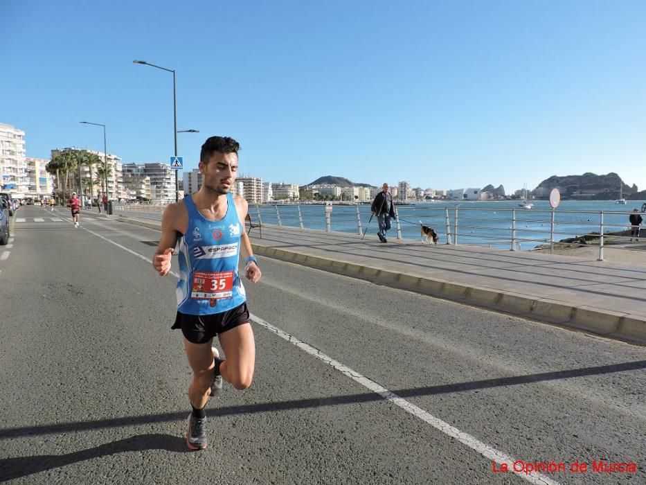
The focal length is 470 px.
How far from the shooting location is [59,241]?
18812 millimetres

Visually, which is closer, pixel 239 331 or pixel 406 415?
pixel 239 331

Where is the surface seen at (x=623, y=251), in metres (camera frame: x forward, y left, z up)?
(17.33, -10.97, -0.34)

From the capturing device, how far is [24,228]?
27.4 m

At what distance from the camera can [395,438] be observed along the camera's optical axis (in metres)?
3.15

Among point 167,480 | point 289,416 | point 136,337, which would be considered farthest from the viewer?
point 136,337

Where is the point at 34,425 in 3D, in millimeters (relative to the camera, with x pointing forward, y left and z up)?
(3342, 2027, -1289)

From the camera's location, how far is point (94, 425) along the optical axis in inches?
132

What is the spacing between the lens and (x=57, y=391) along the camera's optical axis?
13.0ft

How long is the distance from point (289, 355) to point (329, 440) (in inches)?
71.1

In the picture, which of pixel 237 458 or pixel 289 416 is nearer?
pixel 237 458

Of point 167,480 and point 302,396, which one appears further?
point 302,396

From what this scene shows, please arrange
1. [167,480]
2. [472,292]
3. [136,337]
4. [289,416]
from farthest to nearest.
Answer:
1. [472,292]
2. [136,337]
3. [289,416]
4. [167,480]

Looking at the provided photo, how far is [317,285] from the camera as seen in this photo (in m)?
9.28

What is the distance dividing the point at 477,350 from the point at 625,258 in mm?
13200

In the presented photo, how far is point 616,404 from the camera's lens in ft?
12.2

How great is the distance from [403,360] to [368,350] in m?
0.47

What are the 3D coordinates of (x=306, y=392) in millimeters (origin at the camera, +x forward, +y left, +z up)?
(3912, 137, -1235)

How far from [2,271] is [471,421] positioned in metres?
11.4

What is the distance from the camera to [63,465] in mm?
2844

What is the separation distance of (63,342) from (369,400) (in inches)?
145

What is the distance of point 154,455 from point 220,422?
54cm

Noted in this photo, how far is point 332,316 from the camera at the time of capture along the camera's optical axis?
259 inches
